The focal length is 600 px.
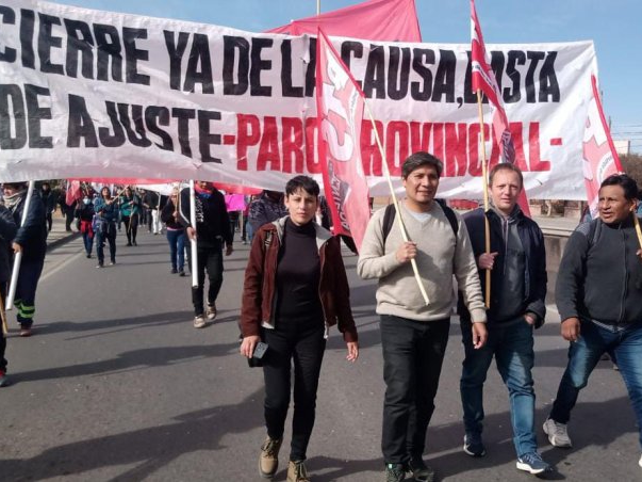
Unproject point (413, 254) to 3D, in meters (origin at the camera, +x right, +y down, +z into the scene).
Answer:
(0.47, 0.07, 3.00)

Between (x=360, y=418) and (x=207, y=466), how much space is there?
47.2 inches

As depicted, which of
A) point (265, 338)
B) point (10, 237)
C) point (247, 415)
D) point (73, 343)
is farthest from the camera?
point (73, 343)

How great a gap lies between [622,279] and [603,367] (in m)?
2.41

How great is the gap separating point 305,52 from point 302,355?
8.77 ft

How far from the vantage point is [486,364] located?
3.58 metres

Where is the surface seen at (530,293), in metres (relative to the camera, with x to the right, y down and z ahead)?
(1.24, 0.31, 3.52)

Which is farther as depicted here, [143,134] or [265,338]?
[143,134]

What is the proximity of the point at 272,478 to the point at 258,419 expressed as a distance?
0.89 metres

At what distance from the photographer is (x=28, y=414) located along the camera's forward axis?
4369mm

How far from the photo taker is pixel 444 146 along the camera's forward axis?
206 inches

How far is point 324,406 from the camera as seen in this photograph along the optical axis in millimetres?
4516

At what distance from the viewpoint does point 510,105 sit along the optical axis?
5.36m

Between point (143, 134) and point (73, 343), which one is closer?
point (143, 134)

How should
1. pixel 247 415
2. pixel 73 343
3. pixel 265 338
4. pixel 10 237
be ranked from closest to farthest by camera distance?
pixel 265 338 < pixel 247 415 < pixel 10 237 < pixel 73 343

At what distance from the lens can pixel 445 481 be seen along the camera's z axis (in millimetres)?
3368

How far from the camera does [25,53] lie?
4.30 meters

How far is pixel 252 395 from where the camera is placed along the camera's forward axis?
15.7ft

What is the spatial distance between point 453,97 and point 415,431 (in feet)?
10.1

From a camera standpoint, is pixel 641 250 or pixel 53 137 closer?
pixel 641 250

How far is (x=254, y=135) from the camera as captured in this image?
4828 mm

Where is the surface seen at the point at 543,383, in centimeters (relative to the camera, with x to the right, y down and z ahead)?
(191, 122, 511)

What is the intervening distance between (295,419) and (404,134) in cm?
280
